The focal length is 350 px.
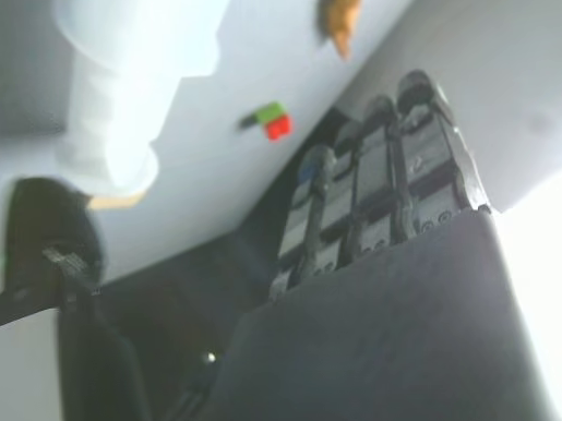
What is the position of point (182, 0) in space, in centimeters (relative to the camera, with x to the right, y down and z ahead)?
(-4.4, -9.6, 16.4)

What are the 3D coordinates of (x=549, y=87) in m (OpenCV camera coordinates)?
(0.359, -0.165, 0.430)

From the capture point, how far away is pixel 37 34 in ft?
0.701

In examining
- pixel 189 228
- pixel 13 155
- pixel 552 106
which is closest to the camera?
pixel 13 155

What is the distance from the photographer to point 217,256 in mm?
794

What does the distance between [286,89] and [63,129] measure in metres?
0.219

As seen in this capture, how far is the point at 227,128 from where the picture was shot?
0.406 metres

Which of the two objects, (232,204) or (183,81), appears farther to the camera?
(232,204)

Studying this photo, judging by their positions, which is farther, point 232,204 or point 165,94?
point 232,204

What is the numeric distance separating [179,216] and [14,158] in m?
0.282

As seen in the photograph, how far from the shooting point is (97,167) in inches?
10.32

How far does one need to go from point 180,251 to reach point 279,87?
1.469 feet

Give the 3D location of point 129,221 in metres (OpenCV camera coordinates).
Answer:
(-0.191, 0.014, 0.478)

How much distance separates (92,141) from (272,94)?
0.670 feet

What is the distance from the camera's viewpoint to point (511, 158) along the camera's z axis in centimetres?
49.5

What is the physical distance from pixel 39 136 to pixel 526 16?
54.1cm

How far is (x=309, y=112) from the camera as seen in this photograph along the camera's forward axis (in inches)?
19.40

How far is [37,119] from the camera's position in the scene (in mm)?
265

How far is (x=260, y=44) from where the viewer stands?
30.9 centimetres

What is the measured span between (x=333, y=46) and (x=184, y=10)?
0.247m

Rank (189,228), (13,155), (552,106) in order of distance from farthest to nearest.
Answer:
(189,228) → (552,106) → (13,155)

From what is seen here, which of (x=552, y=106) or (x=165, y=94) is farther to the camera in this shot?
(x=552, y=106)

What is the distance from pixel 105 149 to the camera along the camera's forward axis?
25.2 cm
